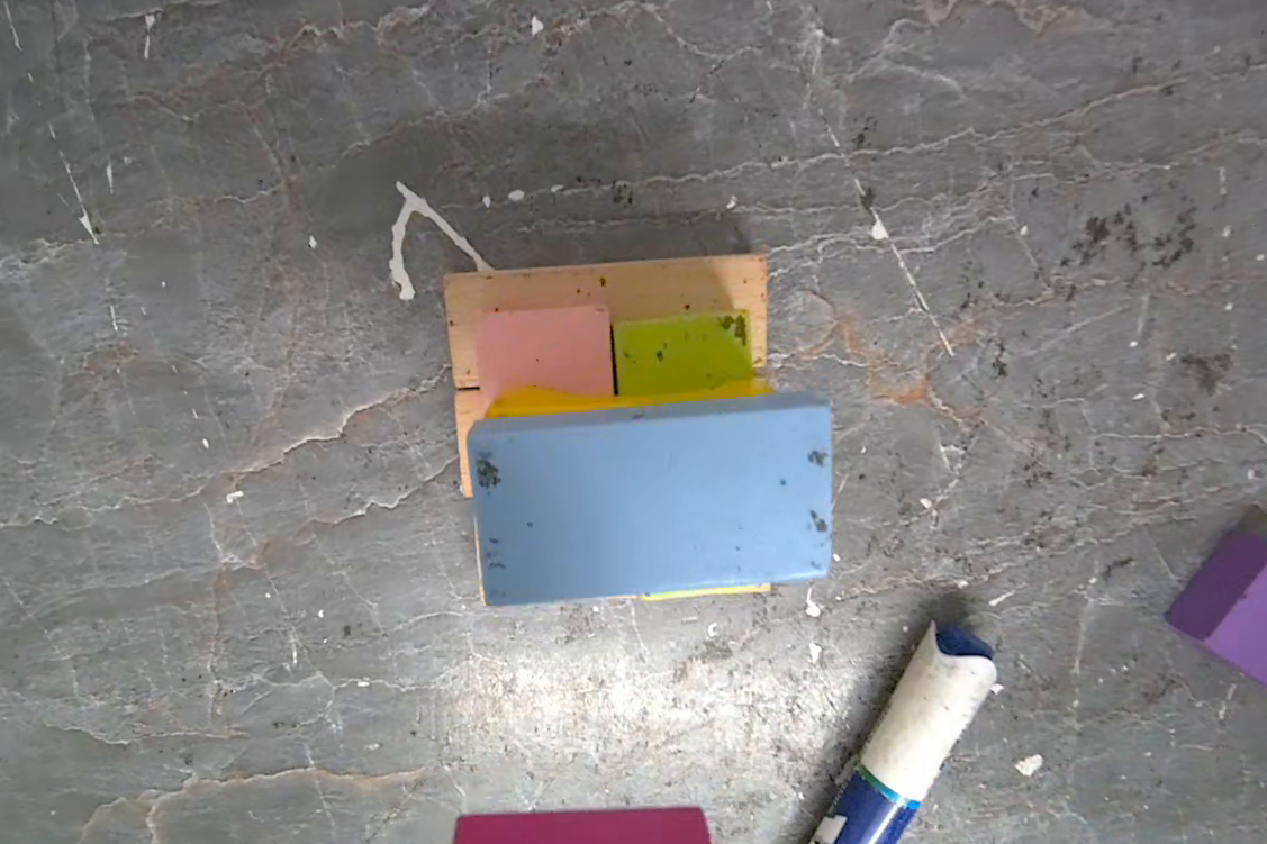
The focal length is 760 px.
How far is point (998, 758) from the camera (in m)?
0.23
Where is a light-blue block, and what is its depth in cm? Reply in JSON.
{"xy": [670, 498], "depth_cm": 12.6}
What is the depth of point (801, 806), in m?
0.23
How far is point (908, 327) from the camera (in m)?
0.19
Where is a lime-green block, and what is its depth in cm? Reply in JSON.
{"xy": [685, 353], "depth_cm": 16.4}
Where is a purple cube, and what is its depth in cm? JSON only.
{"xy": [1261, 610], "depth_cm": 20.0}
